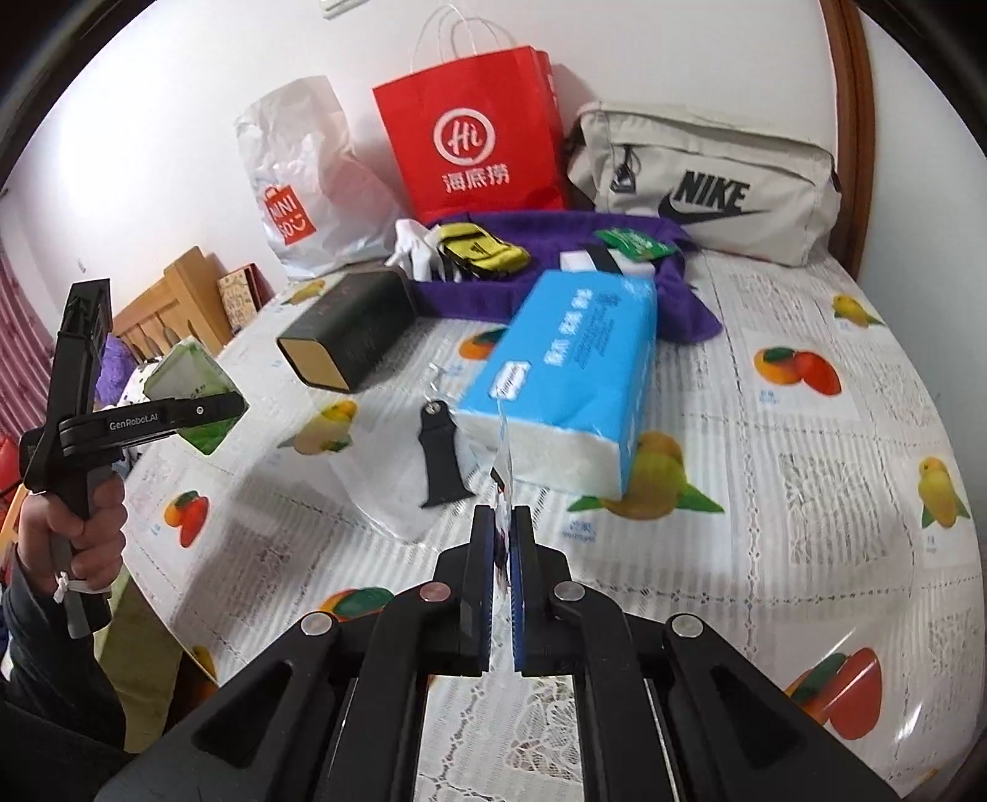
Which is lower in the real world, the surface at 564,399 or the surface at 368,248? surface at 368,248
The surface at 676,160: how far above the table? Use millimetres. 112
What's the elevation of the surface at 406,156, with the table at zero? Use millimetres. 150
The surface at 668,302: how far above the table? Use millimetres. 31
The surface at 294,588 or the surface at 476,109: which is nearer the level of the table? surface at 294,588
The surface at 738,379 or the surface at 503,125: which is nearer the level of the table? surface at 738,379
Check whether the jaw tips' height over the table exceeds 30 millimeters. yep
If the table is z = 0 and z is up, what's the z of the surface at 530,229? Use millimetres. 18
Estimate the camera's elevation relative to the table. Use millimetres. 188
